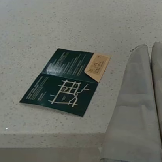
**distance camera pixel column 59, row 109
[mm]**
Approx. 363 mm

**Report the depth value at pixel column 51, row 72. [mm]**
Approx. 418 mm

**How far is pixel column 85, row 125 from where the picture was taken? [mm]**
Approx. 342 mm

